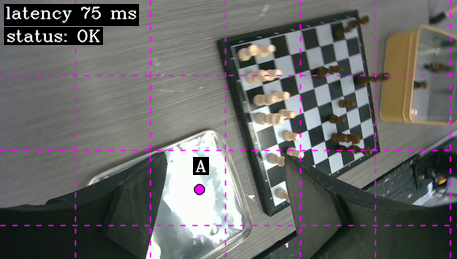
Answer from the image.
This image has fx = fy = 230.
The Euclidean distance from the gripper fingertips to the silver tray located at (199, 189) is 20 centimeters.
